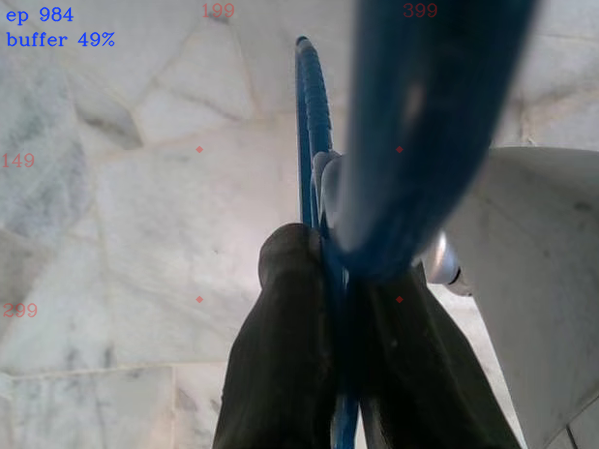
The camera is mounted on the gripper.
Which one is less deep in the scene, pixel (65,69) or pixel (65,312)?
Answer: pixel (65,69)
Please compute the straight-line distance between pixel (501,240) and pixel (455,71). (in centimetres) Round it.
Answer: 11 centimeters
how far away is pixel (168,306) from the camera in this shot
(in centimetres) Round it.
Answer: 72 centimeters
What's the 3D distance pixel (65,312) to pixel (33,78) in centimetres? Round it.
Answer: 42 centimeters
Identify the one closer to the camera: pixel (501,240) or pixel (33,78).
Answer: pixel (501,240)
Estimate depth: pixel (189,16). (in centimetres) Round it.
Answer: 60 centimeters
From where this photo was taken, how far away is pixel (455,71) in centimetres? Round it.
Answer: 8 centimeters
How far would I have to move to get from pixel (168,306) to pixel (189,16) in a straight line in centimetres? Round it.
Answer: 49 centimeters
